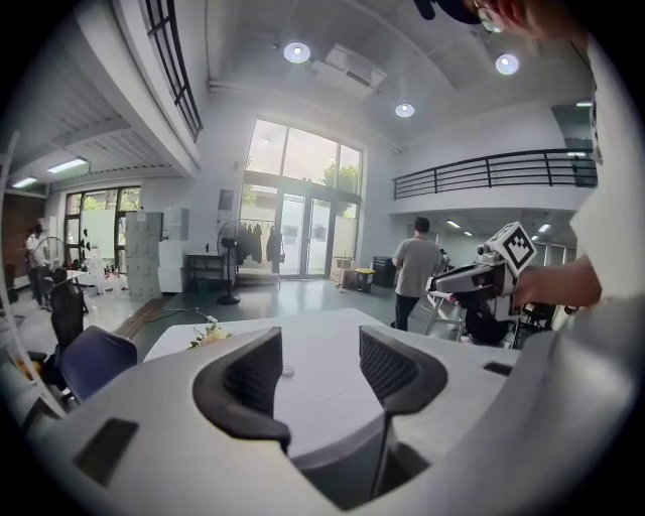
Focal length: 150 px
Measured in 3D, the distance from the spot at (307, 158) to the spot at (209, 262) is 3.76 m.
Measured from the camera, the spot at (241, 288) is 3.13 m away.
Seen from the camera, the spot at (234, 137) lies at a depth of 2.79 m.
Looking at the spot at (447, 285) and the spot at (307, 158), the one further back is the spot at (307, 158).
Judging by eye, the spot at (420, 200) is 4.13 m from the camera.
From the camera's viewpoint, the closer of the spot at (306, 213) and the spot at (209, 262) is the spot at (209, 262).
